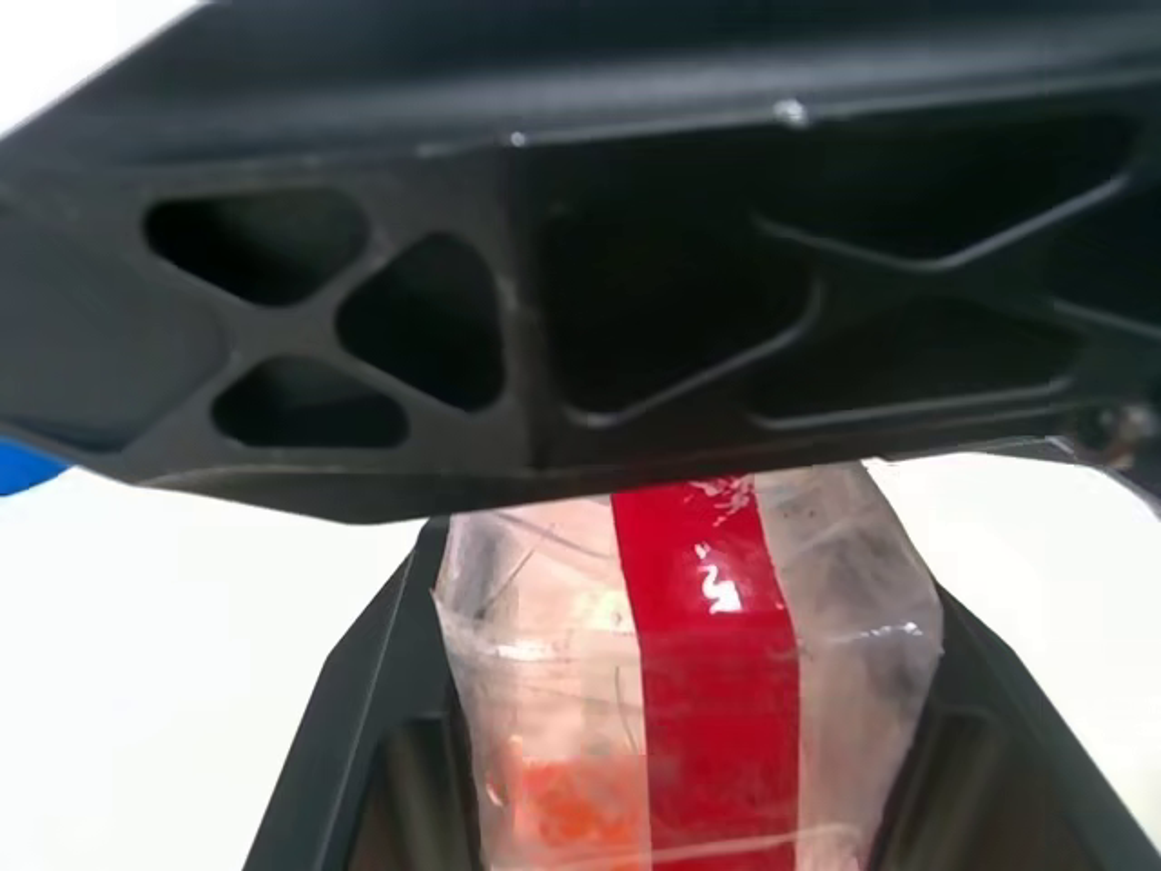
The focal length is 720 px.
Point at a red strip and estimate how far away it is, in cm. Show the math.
Position in the image: (715, 630)
Edges: (645, 687), (796, 670)
Span in pixels = √((796 − 645)² + (687 − 670)²) = 152 px
Actual span ≈ 1.2 cm
Depth = focal length × actual span / span in pixels = 720 × 1.2 / 152 = 5.7 cm
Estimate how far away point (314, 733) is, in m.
0.060
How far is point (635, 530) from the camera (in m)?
0.062
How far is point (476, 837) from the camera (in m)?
0.066
